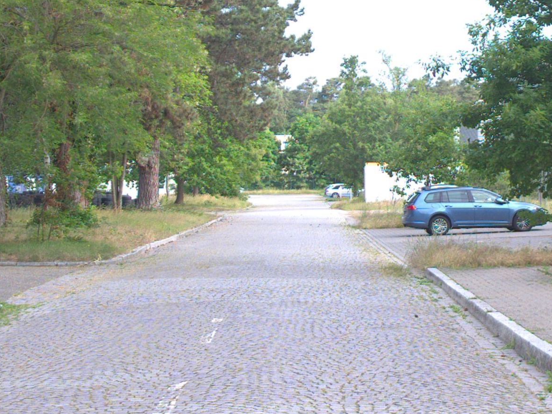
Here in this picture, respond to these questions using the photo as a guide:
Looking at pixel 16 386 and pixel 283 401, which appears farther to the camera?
pixel 16 386

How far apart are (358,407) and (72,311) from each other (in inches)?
393

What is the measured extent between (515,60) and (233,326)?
1184 centimetres

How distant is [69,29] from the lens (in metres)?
31.1

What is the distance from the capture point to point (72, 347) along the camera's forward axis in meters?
15.6

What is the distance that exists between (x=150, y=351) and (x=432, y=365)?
268 cm

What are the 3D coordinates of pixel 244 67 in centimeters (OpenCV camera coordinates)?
(-126, -550, 6405)

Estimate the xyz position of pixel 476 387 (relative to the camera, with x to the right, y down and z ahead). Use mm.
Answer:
(1564, 1396, 12529)

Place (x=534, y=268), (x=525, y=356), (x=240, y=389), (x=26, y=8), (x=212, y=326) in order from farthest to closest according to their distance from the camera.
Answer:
(x=26, y=8)
(x=534, y=268)
(x=212, y=326)
(x=525, y=356)
(x=240, y=389)

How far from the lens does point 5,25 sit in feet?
112

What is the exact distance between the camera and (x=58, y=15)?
32.6 meters

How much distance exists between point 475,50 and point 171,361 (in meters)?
16.7

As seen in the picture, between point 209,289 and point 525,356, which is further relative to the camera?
point 209,289

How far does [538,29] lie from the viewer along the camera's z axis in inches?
1115

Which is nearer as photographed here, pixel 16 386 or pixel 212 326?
pixel 16 386

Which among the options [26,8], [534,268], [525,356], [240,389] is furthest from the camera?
[26,8]

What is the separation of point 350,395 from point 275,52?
54.0 m

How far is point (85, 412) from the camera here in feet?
35.8

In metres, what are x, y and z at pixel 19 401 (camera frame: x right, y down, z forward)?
(-1.86, 1.40, 11.79)

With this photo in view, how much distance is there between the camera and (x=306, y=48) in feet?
241

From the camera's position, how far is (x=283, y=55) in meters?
70.2

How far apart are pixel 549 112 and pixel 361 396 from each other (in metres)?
15.9

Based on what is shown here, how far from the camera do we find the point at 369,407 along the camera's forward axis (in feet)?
36.6
